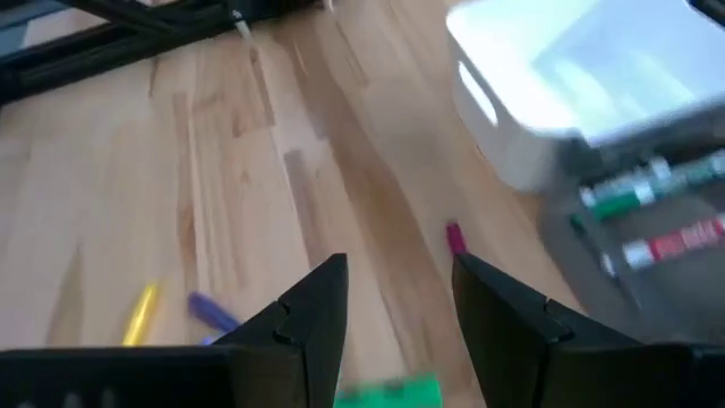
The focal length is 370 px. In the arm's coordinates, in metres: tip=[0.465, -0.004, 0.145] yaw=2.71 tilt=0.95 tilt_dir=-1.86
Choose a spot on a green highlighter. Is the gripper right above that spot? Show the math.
Green highlighter: pixel (409, 392)
Where the gripper would land: (432, 361)
Error right in the picture ≈ -0.014 m
Error up in the picture ≈ -0.018 m
Picture right, in the arm's axes = (cos(yaw), sin(yaw)) = (cos(2.71), sin(2.71)) = (-0.908, 0.418)
Picture up, in the arm's axes = (-sin(yaw), cos(yaw)) = (-0.418, -0.908)
Move = error right × picture right + error up × picture up = -0.014 × (-0.908, 0.418) + (-0.018) × (-0.418, -0.908) = (0.020, 0.010) m
Goal = tip + move = (0.465, -0.004) + (0.020, 0.010) = (0.485, 0.006) m
Length of the move = √(0.020² + 0.010²) = 0.022 m
Lined up (within 0.02 m)? 0.022 ≥ 0.02, so no
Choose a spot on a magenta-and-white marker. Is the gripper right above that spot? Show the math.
Magenta-and-white marker: pixel (646, 251)
Where the gripper would land: (432, 361)
Error right in the picture ≈ 0.146 m
Error up in the picture ≈ 0.061 m
Picture right, in the arm's axes = (cos(yaw), sin(yaw)) = (cos(2.71), sin(2.71)) = (-0.908, 0.418)
Picture up, in the arm's axes = (-sin(yaw), cos(yaw)) = (-0.418, -0.908)
Move = error right × picture right + error up × picture up = 0.146 × (-0.908, 0.418) + 0.061 × (-0.418, -0.908) = (-0.158, 0.006) m
Goal = tip + move = (0.465, -0.004) + (-0.158, 0.006) = (0.307, 0.002) m
Length of the move = √((-0.158)² + 0.006²) = 0.158 m
Lined up (within 0.02 m)? 0.158 ≥ 0.02, so no
